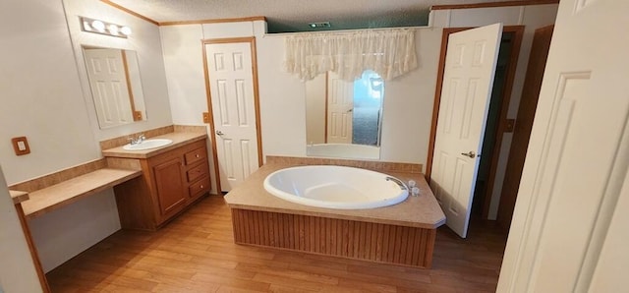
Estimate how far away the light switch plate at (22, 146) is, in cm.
186.1
